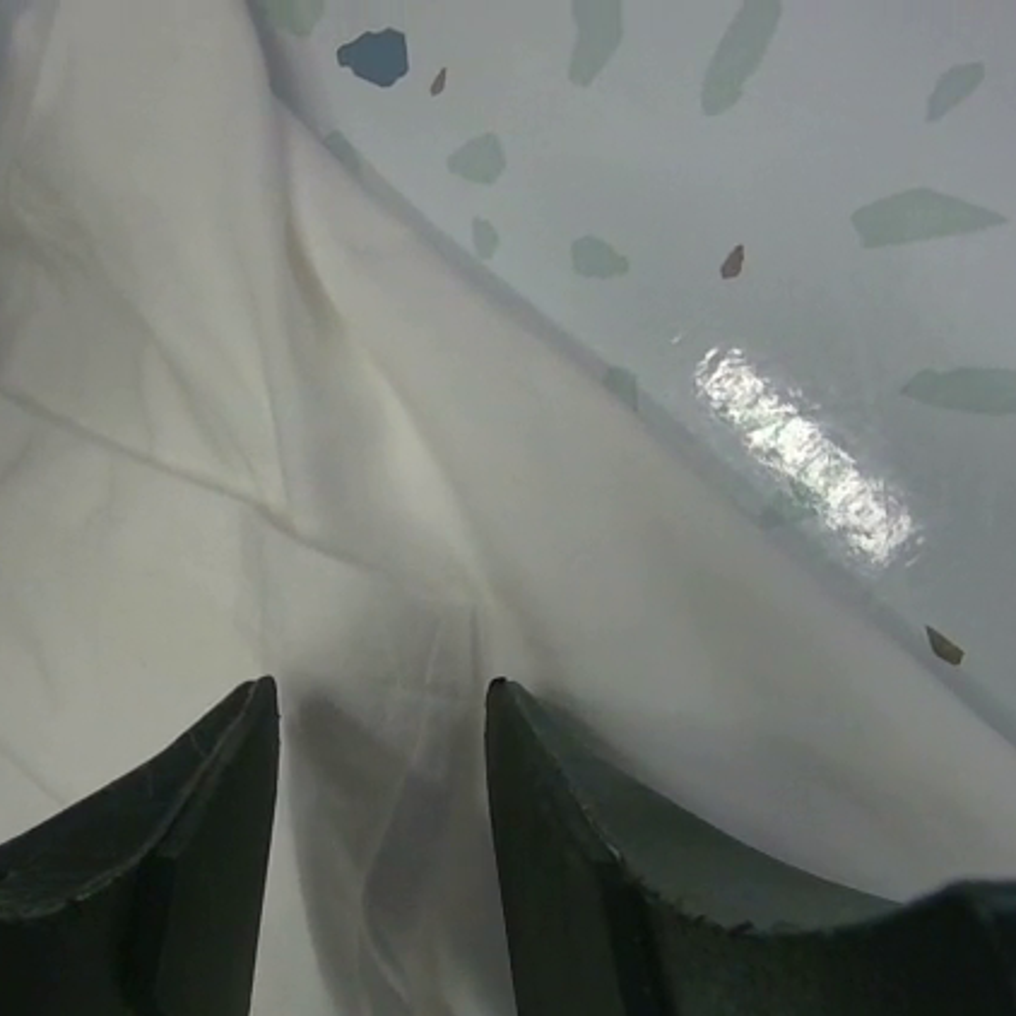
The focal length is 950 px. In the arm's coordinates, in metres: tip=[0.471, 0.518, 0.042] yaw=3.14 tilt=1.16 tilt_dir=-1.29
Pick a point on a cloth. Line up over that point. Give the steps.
Cloth: at (227, 439)
Spot straight below the gripper: (422, 711)
Gap right in the picture ≈ -0.044 m
Gap up in the picture ≈ 0.057 m
Picture right, in the arm's axes = (cos(yaw), sin(yaw)) = (cos(3.14), sin(3.14)) = (-1.000, 0.002)
Picture up, in the arm's axes = (-sin(yaw), cos(yaw)) = (-0.002, -1.000)
Move = gap right × picture right + gap up × picture up = -0.044 × (-1.000, 0.002) + 0.057 × (-0.002, -1.000) = (0.044, -0.057) m
Target = tip + move = (0.471, 0.518) + (0.044, -0.057) = (0.515, 0.461) m
Length of the move = √(0.044² + (-0.057)²) = 0.072 m
Lined up before moving (within 0.02 m)? 0.072 ≥ 0.02, so no
